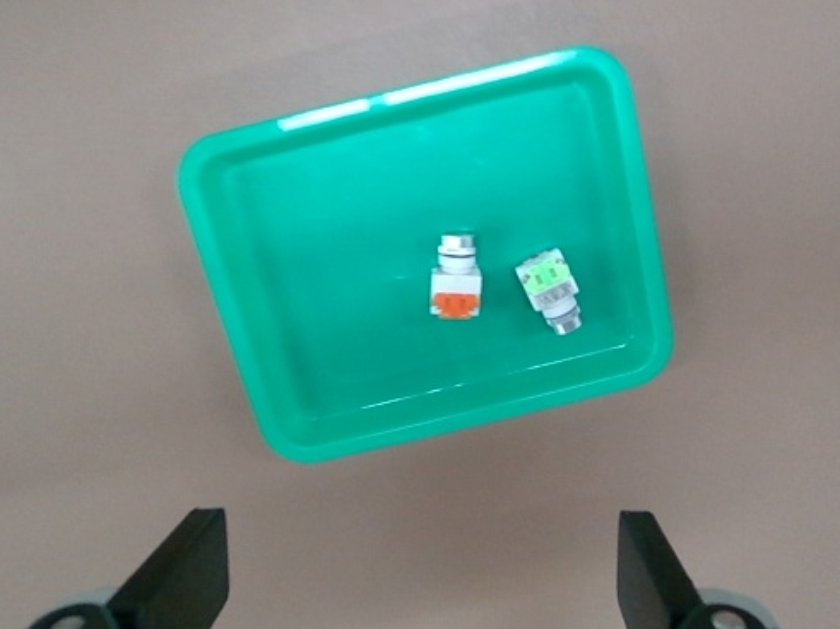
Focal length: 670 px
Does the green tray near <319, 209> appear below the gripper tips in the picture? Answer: No
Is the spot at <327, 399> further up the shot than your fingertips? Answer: Yes
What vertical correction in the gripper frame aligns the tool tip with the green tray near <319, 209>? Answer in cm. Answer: 8.3cm up
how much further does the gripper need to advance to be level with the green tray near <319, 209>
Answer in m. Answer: About 0.349m
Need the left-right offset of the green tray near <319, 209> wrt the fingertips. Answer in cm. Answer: 10.3cm left
